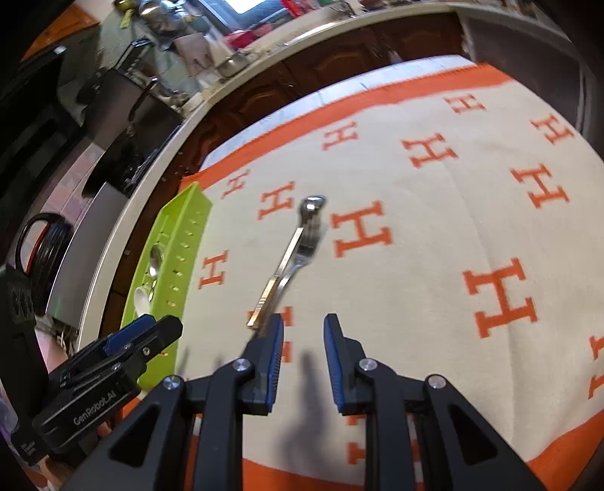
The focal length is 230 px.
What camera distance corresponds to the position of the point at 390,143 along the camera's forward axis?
0.680ft

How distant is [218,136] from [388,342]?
0.942 metres

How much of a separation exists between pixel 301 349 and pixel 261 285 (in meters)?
0.075

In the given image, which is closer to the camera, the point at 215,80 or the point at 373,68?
the point at 373,68

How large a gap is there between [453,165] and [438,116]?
0.092 meters

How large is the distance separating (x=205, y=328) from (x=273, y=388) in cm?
17.5

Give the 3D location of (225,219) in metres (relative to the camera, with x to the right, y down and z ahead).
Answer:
(-0.104, -0.056, 0.297)

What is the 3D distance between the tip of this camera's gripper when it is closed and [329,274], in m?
0.056

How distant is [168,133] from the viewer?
2.462 feet

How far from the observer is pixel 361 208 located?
0.618 ft

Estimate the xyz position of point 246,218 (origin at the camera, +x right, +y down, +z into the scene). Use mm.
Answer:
(-68, -51, 271)

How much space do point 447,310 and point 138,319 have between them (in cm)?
24.6

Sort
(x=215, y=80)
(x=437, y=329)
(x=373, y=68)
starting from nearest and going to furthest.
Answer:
(x=437, y=329), (x=373, y=68), (x=215, y=80)

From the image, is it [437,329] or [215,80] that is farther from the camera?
[215,80]

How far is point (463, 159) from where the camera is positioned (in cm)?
15.4

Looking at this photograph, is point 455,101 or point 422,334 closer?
point 422,334

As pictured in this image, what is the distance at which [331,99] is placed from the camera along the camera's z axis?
0.342 meters

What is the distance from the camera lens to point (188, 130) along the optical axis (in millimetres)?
621

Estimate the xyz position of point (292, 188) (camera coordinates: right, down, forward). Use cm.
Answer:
(-1.1, -8.1, 25.1)

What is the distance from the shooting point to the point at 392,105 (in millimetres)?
239

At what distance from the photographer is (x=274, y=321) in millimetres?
112

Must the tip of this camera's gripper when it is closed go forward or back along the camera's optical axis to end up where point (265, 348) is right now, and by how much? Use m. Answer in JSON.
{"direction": "back", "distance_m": 0.037}

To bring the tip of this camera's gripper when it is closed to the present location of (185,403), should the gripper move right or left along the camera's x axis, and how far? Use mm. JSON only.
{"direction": "left", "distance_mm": 43}

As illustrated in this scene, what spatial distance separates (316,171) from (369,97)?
17.2cm

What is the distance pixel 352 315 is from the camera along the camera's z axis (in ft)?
0.495

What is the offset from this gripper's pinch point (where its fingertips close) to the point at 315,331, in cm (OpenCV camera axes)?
(0.8, 1.5, 3.0)

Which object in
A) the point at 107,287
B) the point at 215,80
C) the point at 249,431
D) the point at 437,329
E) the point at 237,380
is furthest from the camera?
the point at 215,80
